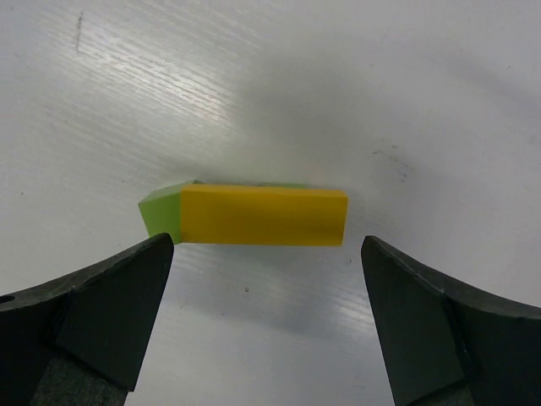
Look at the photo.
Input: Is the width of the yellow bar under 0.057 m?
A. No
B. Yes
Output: B.
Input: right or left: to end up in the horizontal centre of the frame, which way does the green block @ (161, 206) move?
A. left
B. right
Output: B.
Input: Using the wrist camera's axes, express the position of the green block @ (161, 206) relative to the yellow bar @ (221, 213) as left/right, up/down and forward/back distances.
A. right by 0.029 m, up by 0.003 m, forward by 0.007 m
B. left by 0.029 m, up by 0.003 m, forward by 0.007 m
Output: B.
